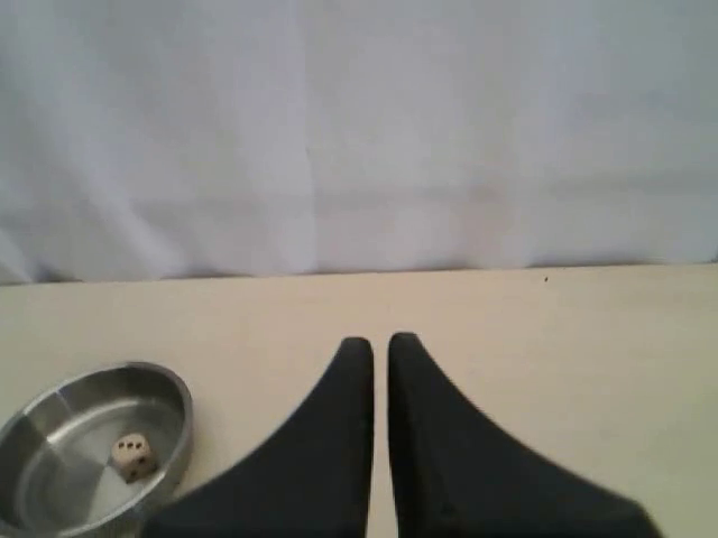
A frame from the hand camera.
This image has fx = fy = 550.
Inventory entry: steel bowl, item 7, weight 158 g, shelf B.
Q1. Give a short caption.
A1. Gripper over a nearly bare table

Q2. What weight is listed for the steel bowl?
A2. The listed weight is 158 g.

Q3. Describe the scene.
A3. A dark two-fingered gripper reaches over a pale, mostly empty tabletop. At the left is a metal bowl with a small wooden-looking die inside. A whitish curtain hangs behind the table.

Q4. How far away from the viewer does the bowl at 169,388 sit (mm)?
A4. The camera is 537 mm from the bowl at 169,388.

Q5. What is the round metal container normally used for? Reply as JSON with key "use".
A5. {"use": "holding or mixing food"}

